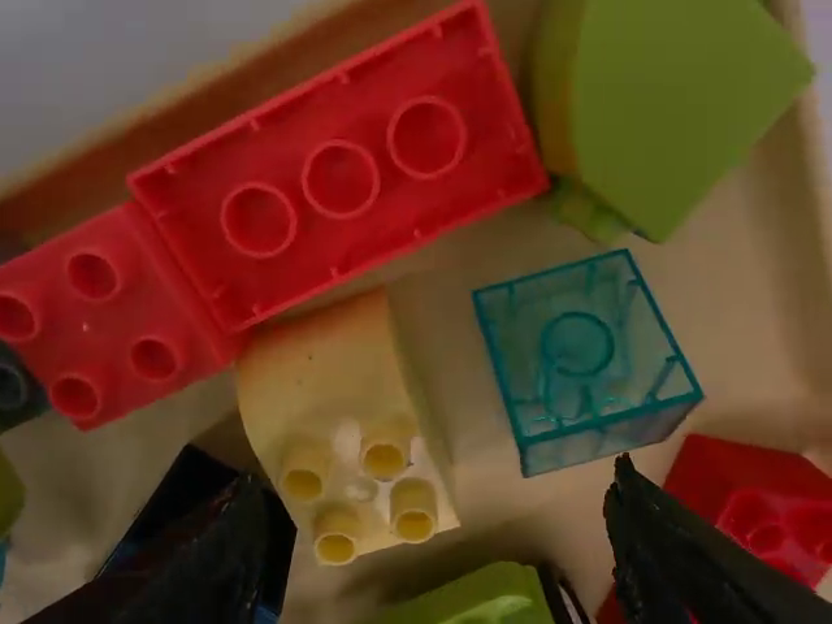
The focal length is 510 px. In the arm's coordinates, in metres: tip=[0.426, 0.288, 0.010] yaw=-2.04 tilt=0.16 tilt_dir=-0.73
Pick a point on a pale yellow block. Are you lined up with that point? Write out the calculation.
Pale yellow block: at (345, 416)
Where the gripper would land: (427, 472)
Error right in the image: about -0.016 m
Error up in the image: about 0.014 m
Image right, in the arm's axes = (cos(yaw), sin(yaw)) = (cos(-2.04), sin(-2.04)) = (-0.452, -0.892)
Image up, in the arm's axes = (-sin(yaw), cos(yaw)) = (0.892, -0.452)
Move = error right * image right + error up * image up = -0.016 * (-0.452, -0.892) + 0.014 * (0.892, -0.452) = (0.020, 0.008) m
Target = tip + move = (0.426, 0.288) + (0.020, 0.008) = (0.446, 0.296) m
Length of the move = sqrt(0.020^2 + 0.008^2) = 0.022 m
Lined up (within 0.02 m)? 0.022 >= 0.02, so no
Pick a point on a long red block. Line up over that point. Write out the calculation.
Long red block: at (341, 176)
Where the gripper would land: (427, 472)
Error right in the image: about -0.015 m
Error up in the image: about 0.059 m
Image right, in the arm's axes = (cos(yaw), sin(yaw)) = (cos(-2.04), sin(-2.04)) = (-0.452, -0.892)
Image up, in the arm's axes = (-sin(yaw), cos(yaw)) = (0.892, -0.452)
Move = error right * image right + error up * image up = -0.015 * (-0.452, -0.892) + 0.059 * (0.892, -0.452) = (0.059, -0.013) m
Target = tip + move = (0.426, 0.288) + (0.059, -0.013) = (0.485, 0.275) m
Length of the move = sqrt(0.059^2 + (-0.013)^2) = 0.060 m
Lined up to begin with (within 0.02 m)? 0.060 >= 0.02, so no
